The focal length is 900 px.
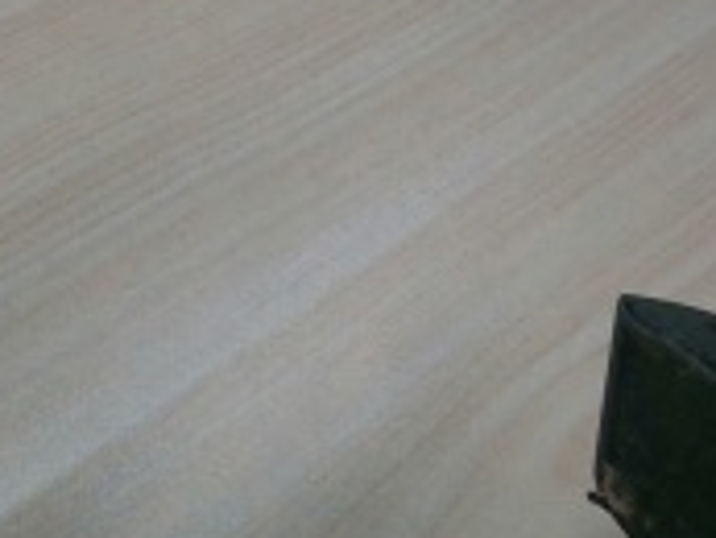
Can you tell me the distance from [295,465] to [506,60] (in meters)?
0.096

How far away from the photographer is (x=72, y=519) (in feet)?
0.382

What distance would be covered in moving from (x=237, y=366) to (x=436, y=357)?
0.031 metres

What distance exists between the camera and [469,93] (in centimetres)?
17.6

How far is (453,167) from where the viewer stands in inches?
6.51

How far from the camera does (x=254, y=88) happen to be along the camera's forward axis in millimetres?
166

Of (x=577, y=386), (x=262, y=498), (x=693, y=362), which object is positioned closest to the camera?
(x=693, y=362)

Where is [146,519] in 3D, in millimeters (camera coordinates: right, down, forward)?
(-29, 34, 119)

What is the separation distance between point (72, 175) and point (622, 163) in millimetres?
100

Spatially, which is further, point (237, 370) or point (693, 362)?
point (237, 370)

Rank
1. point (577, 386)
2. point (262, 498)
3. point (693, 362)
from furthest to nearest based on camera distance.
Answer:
point (577, 386)
point (262, 498)
point (693, 362)

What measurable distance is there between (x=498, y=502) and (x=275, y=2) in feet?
0.345

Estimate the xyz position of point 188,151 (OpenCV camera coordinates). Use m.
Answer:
(-0.030, -0.021, 0.155)

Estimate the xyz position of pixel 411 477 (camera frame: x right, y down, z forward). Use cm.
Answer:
(0.7, 3.0, 13.1)

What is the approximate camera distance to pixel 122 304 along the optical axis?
136 millimetres

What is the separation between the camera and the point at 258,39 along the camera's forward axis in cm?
17.3

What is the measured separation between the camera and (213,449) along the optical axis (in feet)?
0.415

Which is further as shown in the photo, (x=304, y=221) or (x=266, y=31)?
(x=266, y=31)

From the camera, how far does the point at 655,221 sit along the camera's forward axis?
6.62 inches

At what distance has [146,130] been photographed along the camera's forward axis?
0.155 m

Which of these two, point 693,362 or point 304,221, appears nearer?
point 693,362

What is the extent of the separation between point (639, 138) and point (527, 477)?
0.076 metres
